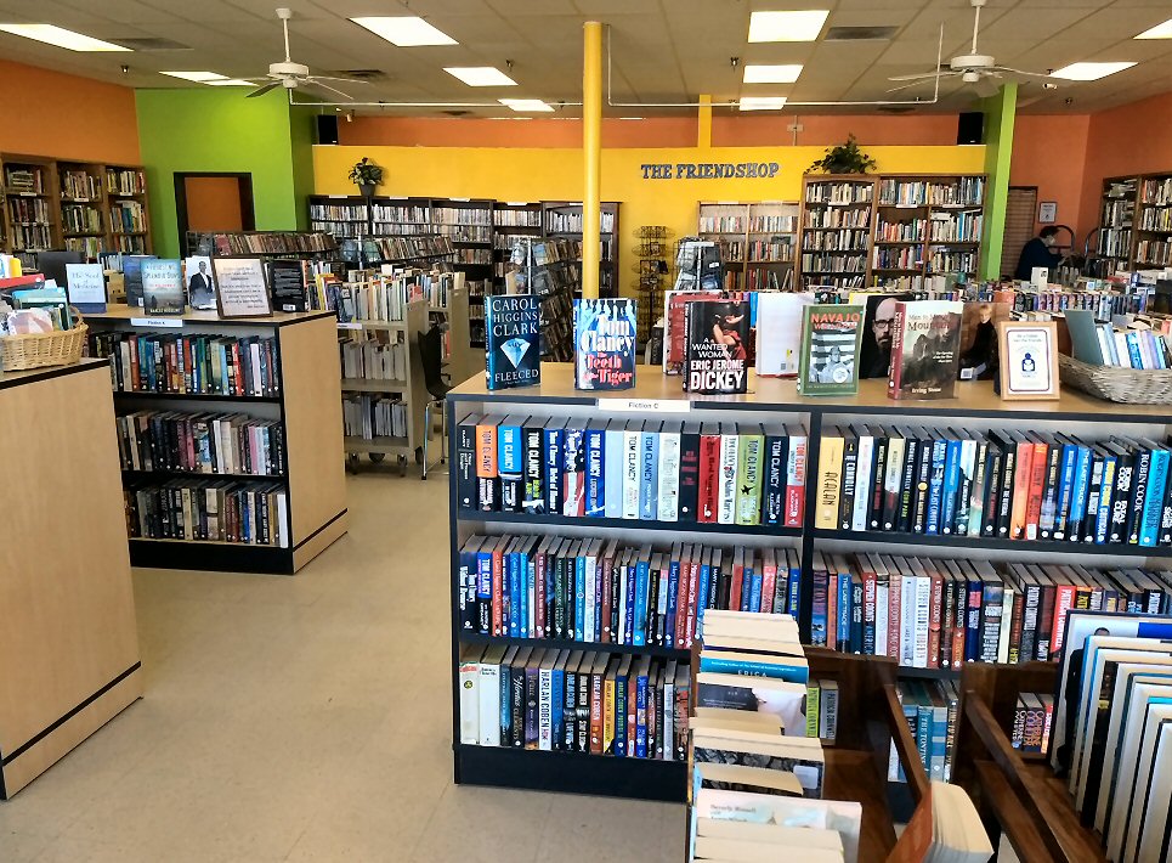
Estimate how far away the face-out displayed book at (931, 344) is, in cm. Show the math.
Endpoints: (929, 300), (921, 399)
Actual size ≈ 28.3 cm
Size in the image = sqrt((929 - 921)^2 + (399 - 300)^2) = 99 px
Focal length ≈ 850 px
Distance from the camera = focal length * actual size / size in the image = 850 * 28.3 / 99 = 243.0 cm
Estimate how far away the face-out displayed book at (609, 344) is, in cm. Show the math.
Endpoints: (605, 298), (605, 390)
Actual size ≈ 27.5 cm
Size in the image = 390 - 298 = 92 px
Distance from the camera = focal length * actual size / size in the image = 850 * 27.5 / 92 = 254.1 cm
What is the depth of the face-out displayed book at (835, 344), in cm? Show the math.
Endpoints: (834, 303), (826, 396)
Actual size ≈ 26.5 cm
Size in the image = sqrt((834 - 826)^2 + (396 - 303)^2) = 93 px
Distance from the camera = focal length * actual size / size in the image = 850 * 26.5 / 93 = 242.2 cm
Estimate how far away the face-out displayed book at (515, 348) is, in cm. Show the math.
Endpoints: (512, 294), (515, 387)
Actual size ≈ 28.5 cm
Size in the image = sqrt((515 - 512)^2 + (387 - 294)^2) = 93 px
Distance from the camera = focal length * actual size / size in the image = 850 * 28.5 / 93 = 260.5 cm
